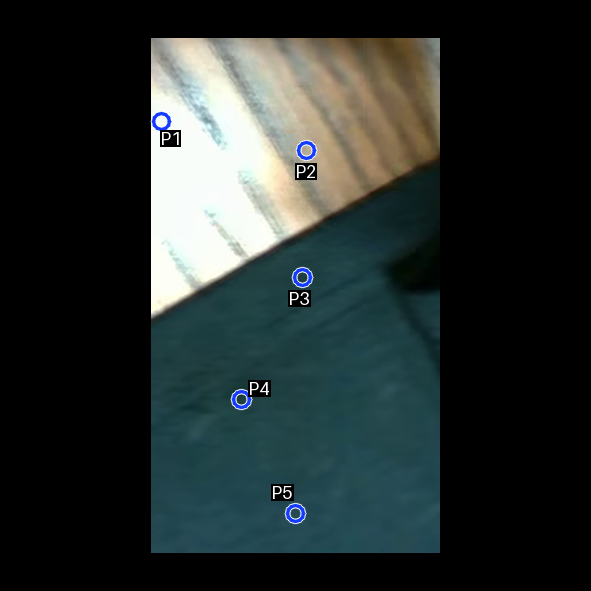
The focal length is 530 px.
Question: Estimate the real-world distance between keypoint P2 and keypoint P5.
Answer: 81mm

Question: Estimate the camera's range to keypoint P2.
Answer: 90mm

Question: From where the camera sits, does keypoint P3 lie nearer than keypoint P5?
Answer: yes

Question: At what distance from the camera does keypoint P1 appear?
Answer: 82mm

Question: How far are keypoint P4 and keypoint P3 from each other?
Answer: 27mm

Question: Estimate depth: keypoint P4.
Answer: 107mm

